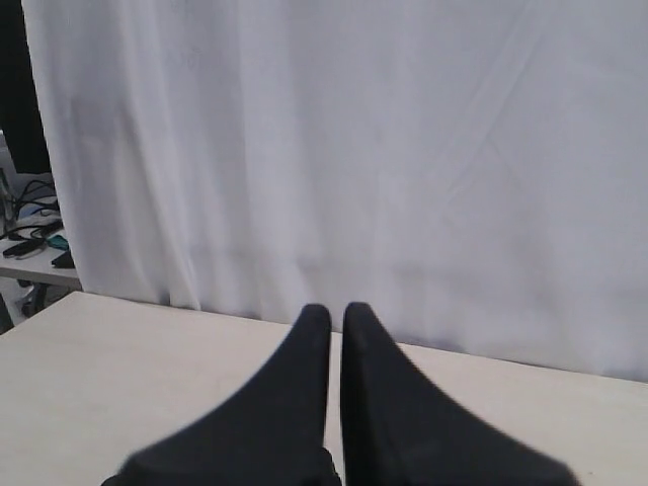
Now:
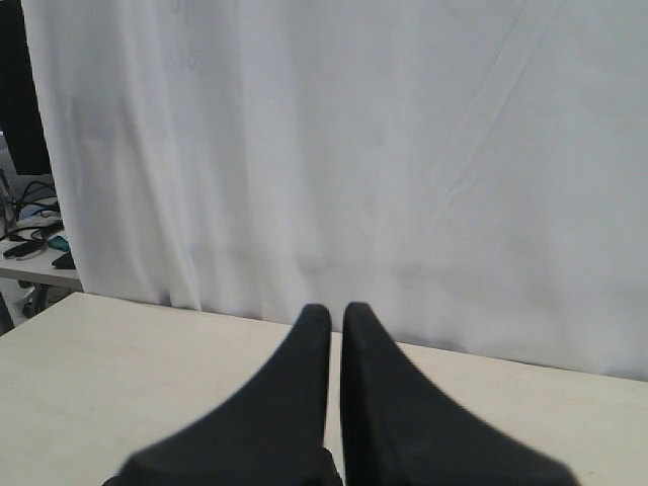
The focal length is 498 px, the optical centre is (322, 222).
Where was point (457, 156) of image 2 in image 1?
[456, 156]
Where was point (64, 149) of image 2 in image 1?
[63, 148]
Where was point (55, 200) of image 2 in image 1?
[54, 199]
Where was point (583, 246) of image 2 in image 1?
[583, 247]
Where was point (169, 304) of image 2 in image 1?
[168, 303]
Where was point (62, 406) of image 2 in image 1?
[61, 405]
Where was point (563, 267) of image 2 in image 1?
[562, 268]
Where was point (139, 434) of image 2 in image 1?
[137, 434]
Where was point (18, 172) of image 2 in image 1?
[18, 171]
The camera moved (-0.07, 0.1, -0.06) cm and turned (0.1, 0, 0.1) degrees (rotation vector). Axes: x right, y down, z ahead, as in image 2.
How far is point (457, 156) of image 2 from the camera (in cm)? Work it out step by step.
Match in image 1: (456, 156)
Lens distortion: small
With the camera's turn undone = (456, 156) rotated by (-0.1, 0, -0.1) degrees = (456, 157)
Parallax in x = 456 - 457 = -1 px, too small to triangulate
Estimated depth ≈ 59.7 cm
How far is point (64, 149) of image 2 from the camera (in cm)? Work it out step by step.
Match in image 1: (63, 148)
Lens distortion: small
With the camera's turn undone = (63, 148) rotated by (-0.1, 0, -0.1) degrees = (63, 149)
Parallax in x = 63 - 64 = -1 px, too small to triangulate
Estimated depth ≈ 80.3 cm
